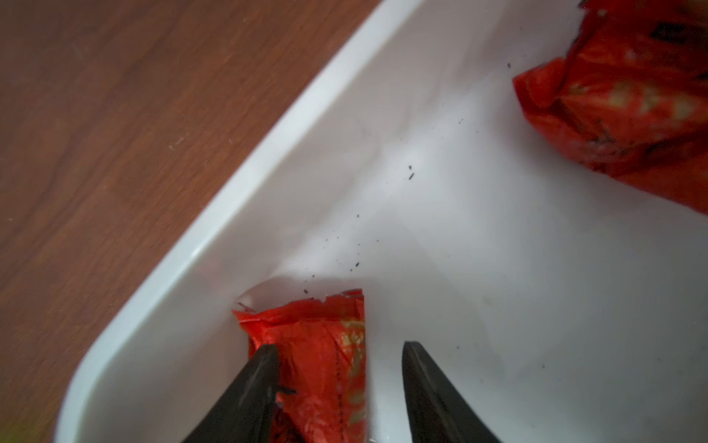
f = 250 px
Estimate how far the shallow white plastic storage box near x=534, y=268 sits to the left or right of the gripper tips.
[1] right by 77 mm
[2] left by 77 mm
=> [1] right by 77 mm
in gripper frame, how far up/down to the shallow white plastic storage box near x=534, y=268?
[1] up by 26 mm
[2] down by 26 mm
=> [1] up by 26 mm
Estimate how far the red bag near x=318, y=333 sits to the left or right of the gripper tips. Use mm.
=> left by 10 mm
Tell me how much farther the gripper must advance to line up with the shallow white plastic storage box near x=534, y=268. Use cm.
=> 2.0 cm
